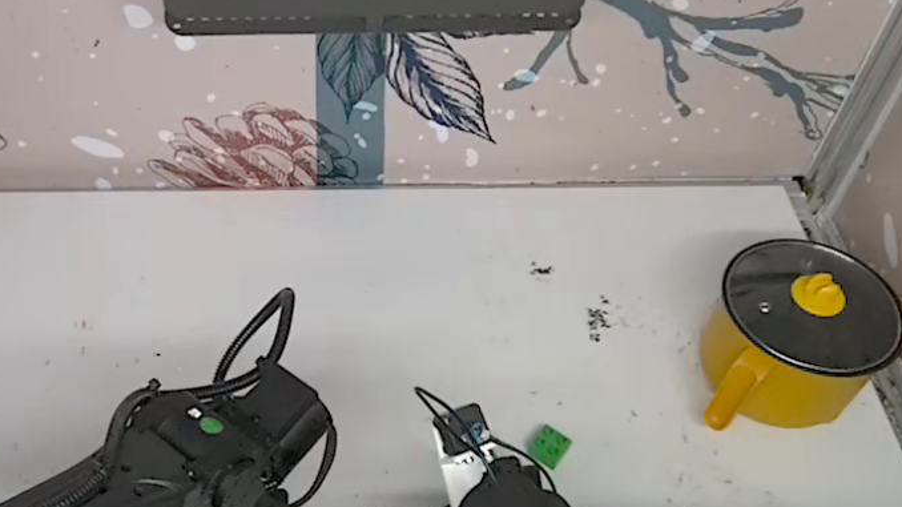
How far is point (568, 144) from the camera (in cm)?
122.9
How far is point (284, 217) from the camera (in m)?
1.258
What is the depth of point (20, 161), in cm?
123.8
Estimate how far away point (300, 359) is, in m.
1.071
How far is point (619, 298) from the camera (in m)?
1.123
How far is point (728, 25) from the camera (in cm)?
110.0
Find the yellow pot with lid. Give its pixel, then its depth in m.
(801, 330), 0.945 m
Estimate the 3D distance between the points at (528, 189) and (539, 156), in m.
0.047
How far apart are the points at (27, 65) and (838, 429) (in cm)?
97.9
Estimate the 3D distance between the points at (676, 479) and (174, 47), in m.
0.721
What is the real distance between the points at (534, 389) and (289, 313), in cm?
40.6
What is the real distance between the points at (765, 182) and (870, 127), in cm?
13.9
